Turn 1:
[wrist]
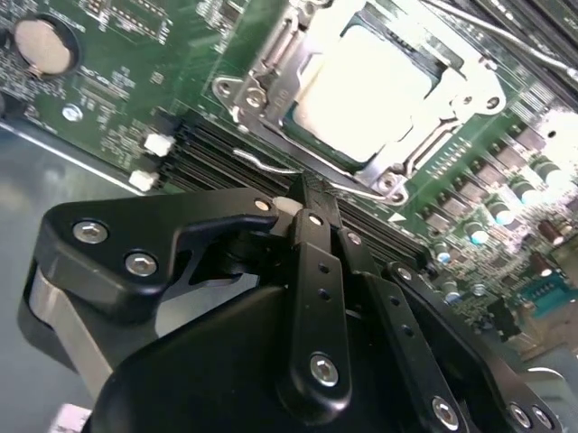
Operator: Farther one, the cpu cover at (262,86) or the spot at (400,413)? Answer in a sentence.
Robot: The cpu cover at (262,86) sits farther back.
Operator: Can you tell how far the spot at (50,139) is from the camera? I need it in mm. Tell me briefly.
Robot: About 162mm.
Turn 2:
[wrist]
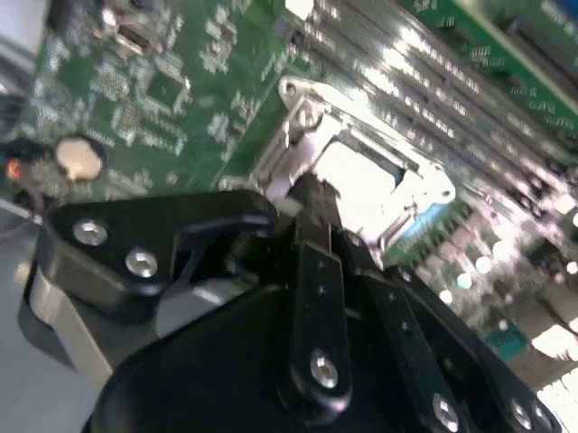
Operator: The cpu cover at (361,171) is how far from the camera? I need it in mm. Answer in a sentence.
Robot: It's 167mm away.
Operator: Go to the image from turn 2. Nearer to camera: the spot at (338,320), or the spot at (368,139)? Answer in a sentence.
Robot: The spot at (338,320) is in front.
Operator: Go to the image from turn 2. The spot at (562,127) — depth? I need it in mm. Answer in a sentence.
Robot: The camera is 148mm from the spot at (562,127).
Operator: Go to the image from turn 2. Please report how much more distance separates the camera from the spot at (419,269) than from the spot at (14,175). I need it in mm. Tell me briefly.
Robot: Roughly 47mm farther from the camera.
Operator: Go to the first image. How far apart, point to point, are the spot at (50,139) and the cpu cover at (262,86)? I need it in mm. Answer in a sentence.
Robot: The distance is about 103mm.
